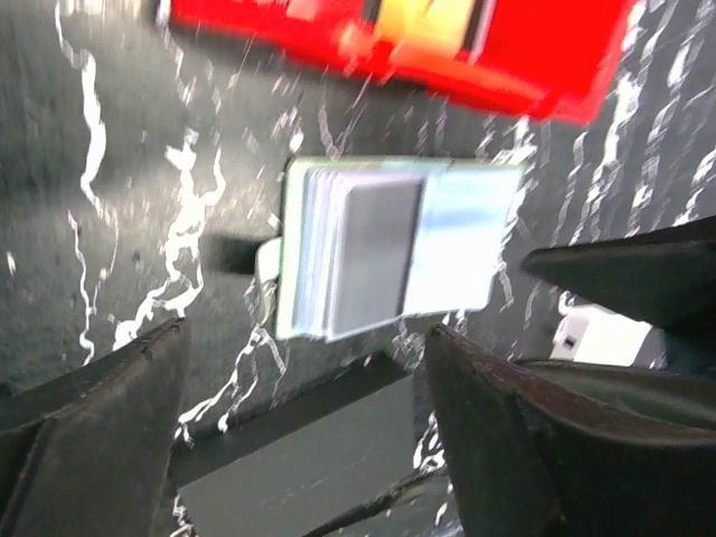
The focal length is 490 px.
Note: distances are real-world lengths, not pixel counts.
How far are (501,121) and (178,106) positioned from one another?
19.8cm

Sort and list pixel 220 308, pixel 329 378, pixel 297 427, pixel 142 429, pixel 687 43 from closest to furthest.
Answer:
pixel 142 429, pixel 220 308, pixel 297 427, pixel 329 378, pixel 687 43

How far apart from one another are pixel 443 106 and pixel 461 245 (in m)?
0.086

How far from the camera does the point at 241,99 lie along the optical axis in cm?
21.7

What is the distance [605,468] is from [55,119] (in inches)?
8.21

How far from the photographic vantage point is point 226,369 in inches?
10.68

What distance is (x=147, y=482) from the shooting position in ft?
0.352

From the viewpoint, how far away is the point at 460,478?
11.6 centimetres

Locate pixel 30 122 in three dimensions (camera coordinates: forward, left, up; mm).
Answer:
(176, 127, 57)

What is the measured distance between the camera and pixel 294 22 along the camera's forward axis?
15.5cm

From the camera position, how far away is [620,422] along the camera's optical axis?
0.252ft

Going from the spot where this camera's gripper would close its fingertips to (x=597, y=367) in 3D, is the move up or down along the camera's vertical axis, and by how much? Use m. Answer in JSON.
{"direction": "down", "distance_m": 0.021}

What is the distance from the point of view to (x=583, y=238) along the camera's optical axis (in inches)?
16.08

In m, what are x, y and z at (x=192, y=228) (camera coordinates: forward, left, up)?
(0.228, 0.080, 0.019)

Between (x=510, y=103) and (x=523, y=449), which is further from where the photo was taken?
(x=510, y=103)

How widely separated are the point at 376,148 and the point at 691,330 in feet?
0.563

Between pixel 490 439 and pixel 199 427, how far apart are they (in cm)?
22.3

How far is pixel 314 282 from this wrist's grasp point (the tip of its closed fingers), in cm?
11.3

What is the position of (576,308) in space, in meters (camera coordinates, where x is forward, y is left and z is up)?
(0.443, -0.191, -0.035)

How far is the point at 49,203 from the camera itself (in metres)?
0.190

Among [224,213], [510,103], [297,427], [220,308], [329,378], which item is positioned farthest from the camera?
[329,378]

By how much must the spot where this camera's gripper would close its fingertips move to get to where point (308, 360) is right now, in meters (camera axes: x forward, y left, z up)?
(0.154, 0.015, -0.039)

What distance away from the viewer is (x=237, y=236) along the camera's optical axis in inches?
9.55

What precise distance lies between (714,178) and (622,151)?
16.4 centimetres

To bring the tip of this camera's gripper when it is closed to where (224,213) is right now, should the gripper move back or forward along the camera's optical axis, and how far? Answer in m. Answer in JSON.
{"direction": "forward", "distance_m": 0.085}

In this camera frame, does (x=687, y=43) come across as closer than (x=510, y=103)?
No
